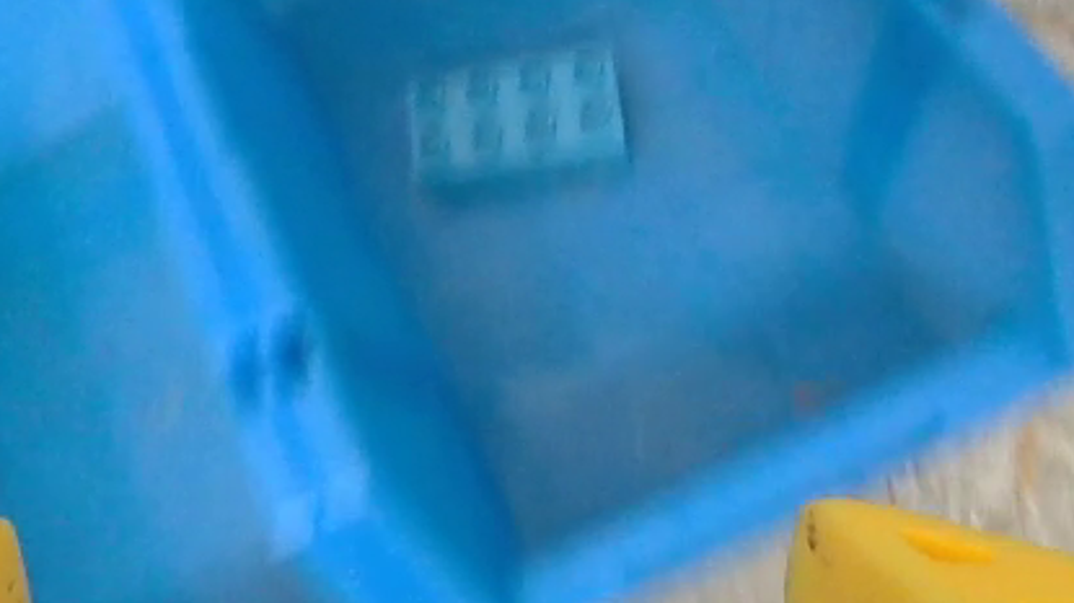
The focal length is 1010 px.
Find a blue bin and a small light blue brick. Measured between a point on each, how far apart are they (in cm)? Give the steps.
Blue bin: at (47, 226), depth ≈ 36.3 cm
Small light blue brick: at (521, 115), depth ≈ 30.0 cm
Offset across the image ≈ 16.6 cm
Depth offset = 36.3 - 30.0 = 6.3 cm
Distance = sqrt(offset across the image^2 + depth offset^2) = sqrt(16.6^2 + 6.3^2) = 17.8 cm
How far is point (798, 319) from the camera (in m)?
0.28
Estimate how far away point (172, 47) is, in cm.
23.5
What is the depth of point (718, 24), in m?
0.31
